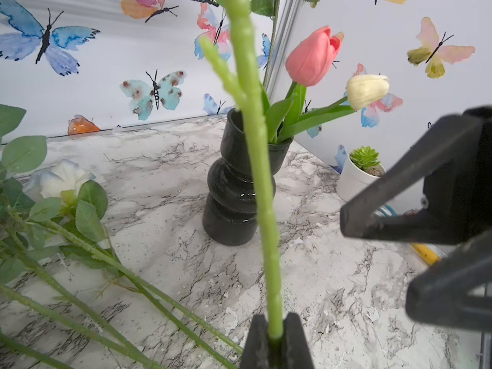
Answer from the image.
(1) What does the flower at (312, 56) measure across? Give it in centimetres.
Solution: Approximately 2.9 cm.
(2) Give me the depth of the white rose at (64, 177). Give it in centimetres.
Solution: Approximately 34.0 cm.
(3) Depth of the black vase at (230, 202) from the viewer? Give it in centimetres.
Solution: Approximately 36.3 cm.
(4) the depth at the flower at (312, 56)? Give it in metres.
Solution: Approximately 0.204 m.
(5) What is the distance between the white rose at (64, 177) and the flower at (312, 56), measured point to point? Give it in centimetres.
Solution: Approximately 33.6 cm.
